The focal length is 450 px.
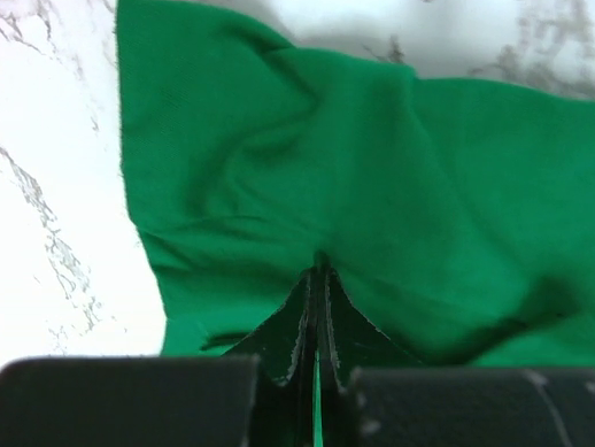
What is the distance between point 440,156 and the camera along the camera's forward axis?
121 mm

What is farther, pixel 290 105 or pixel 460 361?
pixel 460 361

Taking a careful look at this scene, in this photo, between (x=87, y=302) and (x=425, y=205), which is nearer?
(x=425, y=205)

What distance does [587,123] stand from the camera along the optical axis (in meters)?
0.109

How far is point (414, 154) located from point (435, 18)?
0.119 ft

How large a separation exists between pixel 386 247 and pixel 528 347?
0.057 m

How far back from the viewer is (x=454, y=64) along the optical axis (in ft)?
0.393

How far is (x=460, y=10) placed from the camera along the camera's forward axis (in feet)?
0.374

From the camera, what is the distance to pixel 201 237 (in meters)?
0.151

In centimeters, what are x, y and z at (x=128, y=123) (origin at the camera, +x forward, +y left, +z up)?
(13.1, 4.8, 2.9)

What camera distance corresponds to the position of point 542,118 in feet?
0.365

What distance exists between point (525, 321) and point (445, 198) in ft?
0.171

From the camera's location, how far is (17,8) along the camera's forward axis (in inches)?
6.10

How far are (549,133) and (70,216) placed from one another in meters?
0.177

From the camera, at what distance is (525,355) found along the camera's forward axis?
0.457 feet

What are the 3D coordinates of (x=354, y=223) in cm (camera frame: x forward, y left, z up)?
(13.3, -1.7, 0.0)

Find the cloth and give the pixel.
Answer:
(468, 199)

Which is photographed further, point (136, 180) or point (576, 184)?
point (136, 180)
